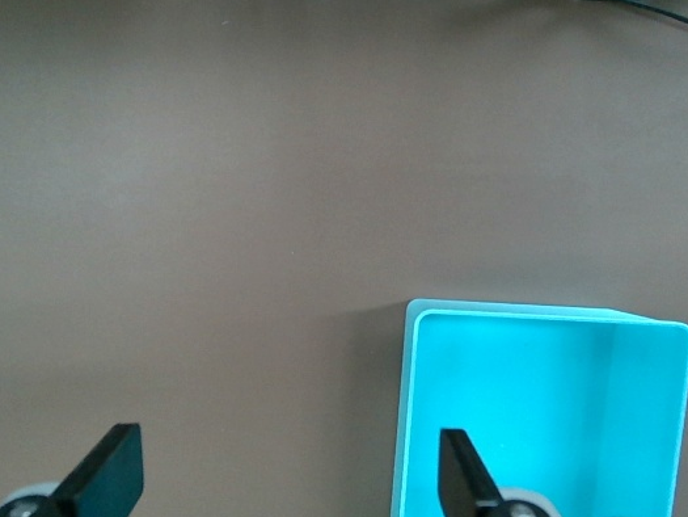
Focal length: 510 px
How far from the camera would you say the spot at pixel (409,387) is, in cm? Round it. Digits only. 45
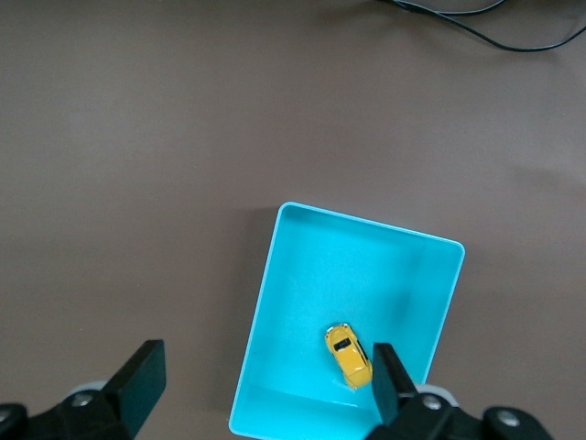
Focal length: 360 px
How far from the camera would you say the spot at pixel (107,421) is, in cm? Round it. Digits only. 10
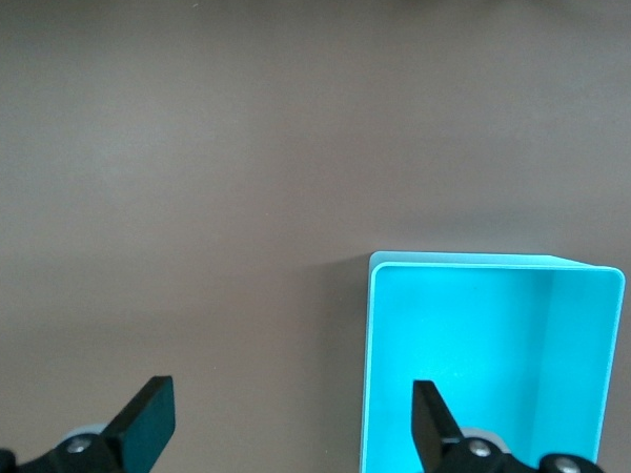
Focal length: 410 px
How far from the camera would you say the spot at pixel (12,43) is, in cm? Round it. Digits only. 45
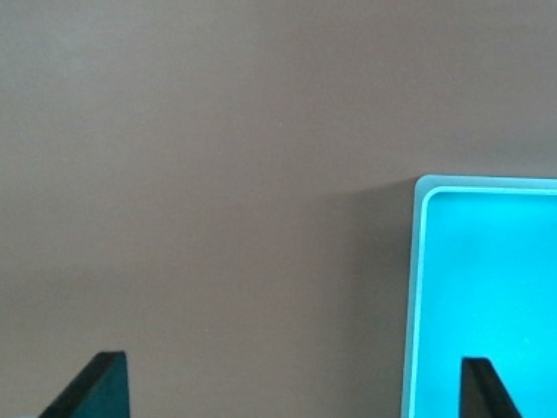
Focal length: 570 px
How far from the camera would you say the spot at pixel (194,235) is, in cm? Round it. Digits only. 53
